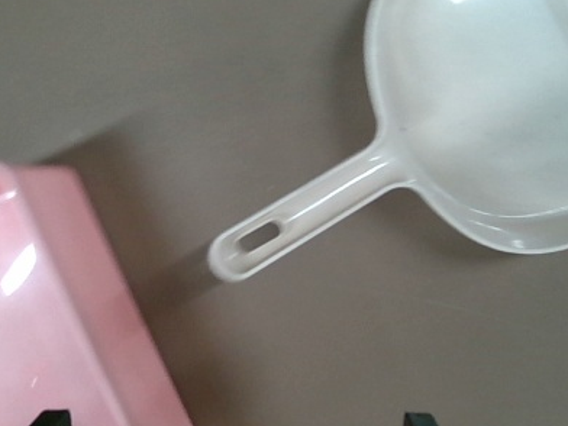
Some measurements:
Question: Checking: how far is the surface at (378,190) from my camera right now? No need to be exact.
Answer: 15 inches

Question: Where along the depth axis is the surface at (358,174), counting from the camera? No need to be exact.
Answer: 15 inches

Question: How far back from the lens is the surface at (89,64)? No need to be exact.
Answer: 16 inches

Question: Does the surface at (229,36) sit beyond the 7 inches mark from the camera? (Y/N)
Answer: Y

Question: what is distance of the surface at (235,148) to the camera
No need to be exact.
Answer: 16 inches

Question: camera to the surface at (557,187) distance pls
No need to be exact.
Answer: 15 inches

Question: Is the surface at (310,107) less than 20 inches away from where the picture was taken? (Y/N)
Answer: Y

